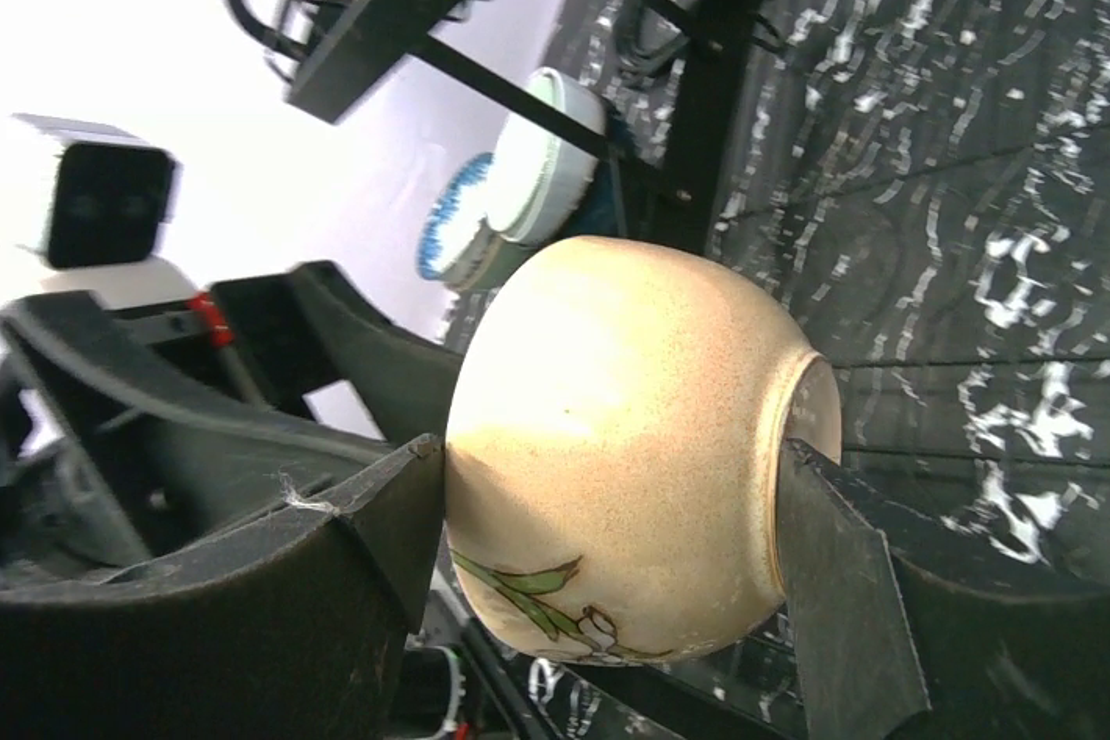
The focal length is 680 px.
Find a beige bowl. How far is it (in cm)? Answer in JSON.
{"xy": [646, 373], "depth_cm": 13.7}
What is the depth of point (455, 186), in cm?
60.7
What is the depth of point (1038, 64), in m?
0.297
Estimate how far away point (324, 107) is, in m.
0.225
